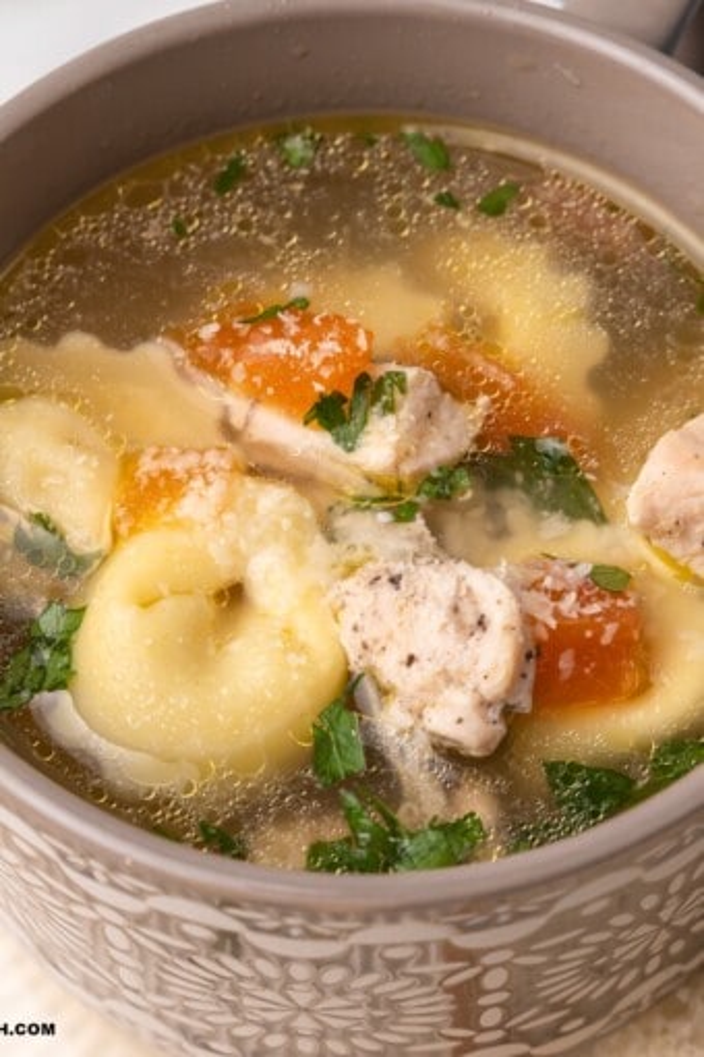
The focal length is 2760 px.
the herb flake located at (392, 840) actual length ... 1.9 cm.
estimated width of the cooked chicken piece located at (379, 442) ... 1.5 cm.
length (the carrot piece located at (282, 355)) ... 2.3 cm.
width of the ring-shaped pasta located at (214, 639) ... 3.0 cm.
